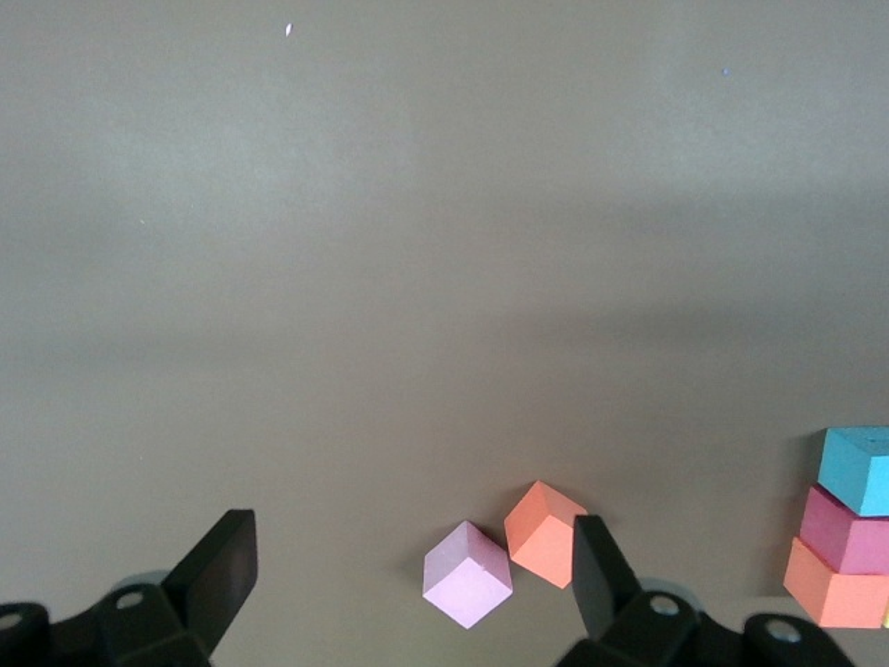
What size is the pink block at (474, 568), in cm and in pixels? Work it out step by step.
Actual span ≈ 8.5 cm
Endpoints: (434, 605), (499, 546)
Span in the image = sqrt((499 - 434)^2 + (605 - 546)^2) = 88 px
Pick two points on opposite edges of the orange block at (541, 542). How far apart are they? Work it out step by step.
Actual span ≈ 8.2 cm
Endpoints: (526, 569), (568, 497)
Span in the image = sqrt((568 - 526)^2 + (569 - 497)^2) = 83 px
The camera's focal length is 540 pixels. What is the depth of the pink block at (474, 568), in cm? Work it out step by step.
Depth = focal length * actual span / span in the image = 540 * 8.5 / 88 = 52.2 cm
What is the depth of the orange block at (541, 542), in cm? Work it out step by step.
Depth = focal length * actual span / span in the image = 540 * 8.2 / 83 = 53.3 cm
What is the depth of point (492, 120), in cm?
45.0
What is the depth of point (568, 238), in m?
0.477
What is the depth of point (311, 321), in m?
0.498
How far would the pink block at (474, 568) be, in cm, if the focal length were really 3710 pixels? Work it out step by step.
Depth = focal length * actual span / span in the image = 3710 * 8.5 / 88 = 358.4 cm
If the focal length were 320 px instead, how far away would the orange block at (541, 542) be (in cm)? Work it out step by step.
Depth = focal length * actual span / span in the image = 320 * 8.2 / 83 = 31.6 cm
